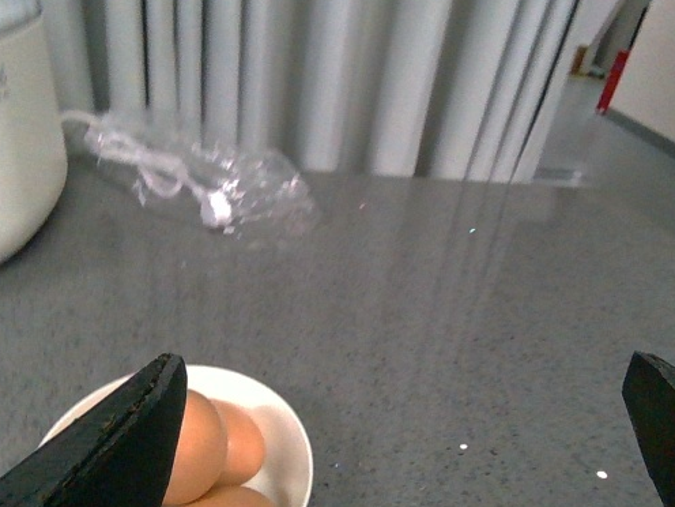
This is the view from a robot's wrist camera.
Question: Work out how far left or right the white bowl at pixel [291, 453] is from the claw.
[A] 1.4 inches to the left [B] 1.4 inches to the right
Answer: [A]

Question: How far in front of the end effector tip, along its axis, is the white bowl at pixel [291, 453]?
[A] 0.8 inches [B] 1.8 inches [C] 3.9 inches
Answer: [C]

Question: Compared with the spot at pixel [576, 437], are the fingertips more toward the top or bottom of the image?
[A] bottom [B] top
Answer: [B]

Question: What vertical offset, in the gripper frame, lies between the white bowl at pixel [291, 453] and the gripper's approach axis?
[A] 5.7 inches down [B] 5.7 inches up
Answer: [A]

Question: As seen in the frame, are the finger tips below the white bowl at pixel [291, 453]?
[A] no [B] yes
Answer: [A]

